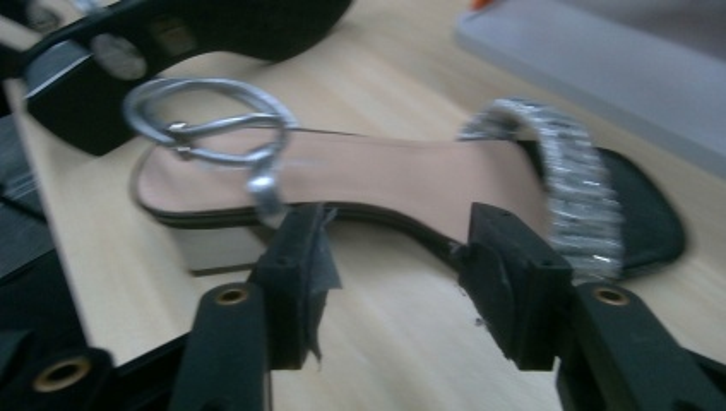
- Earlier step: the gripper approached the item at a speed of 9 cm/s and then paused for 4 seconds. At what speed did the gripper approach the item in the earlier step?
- The gripper approached the item at a speed of 9 cm/s.
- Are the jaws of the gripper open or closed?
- The jaws are open.
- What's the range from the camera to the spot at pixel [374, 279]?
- The spot at pixel [374, 279] appears at a camera distance of 18.2 cm.
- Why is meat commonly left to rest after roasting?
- Resting allows the meat to retain more of its juices when it is carved.
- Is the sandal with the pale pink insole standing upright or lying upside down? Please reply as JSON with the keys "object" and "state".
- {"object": "sandal", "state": "upright"}
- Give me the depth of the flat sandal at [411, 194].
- From the lens, the flat sandal at [411, 194] is about 18.6 cm away.
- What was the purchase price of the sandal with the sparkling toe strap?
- The purchase price cannot be determined from the photo.
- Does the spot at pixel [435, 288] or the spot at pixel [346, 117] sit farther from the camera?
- Given the spot at pixel [435, 288] and the spot at pixel [346, 117], the farther one from the lens is the spot at pixel [346, 117].
